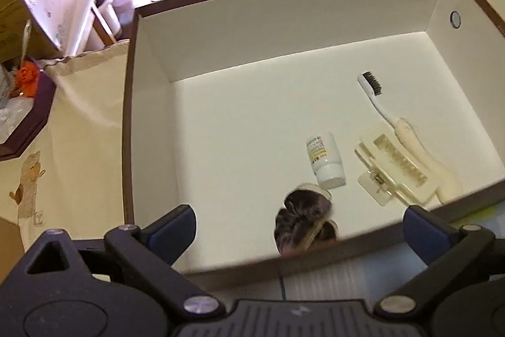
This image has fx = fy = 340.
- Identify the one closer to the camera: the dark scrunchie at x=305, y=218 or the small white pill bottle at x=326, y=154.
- the dark scrunchie
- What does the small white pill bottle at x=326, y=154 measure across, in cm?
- 3 centimeters
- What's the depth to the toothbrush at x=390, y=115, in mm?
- 345 millimeters
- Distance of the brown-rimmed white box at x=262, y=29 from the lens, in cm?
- 35 centimeters
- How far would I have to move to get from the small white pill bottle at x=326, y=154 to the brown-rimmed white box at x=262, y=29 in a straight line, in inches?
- 6 inches
